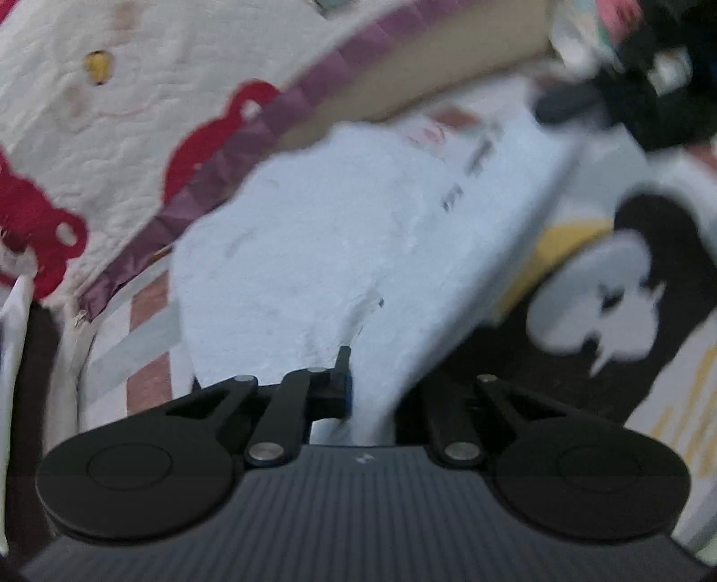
how much farther the point at column 183, row 191 is than the point at column 619, row 141: 0.098 meters
distance from camera to the point at column 285, row 91: 0.355 meters
sensor-to-point at column 99, row 191 distance: 0.324 meters
d(the point at column 265, row 426, the point at column 575, row 200): 0.294 meters
farther one between the point at column 573, row 380 and the point at column 575, row 200: the point at column 575, row 200
the point at column 265, row 426 camera depth: 0.069 meters
est. distance the point at column 285, row 91 to the point at column 573, row 380: 0.408 meters
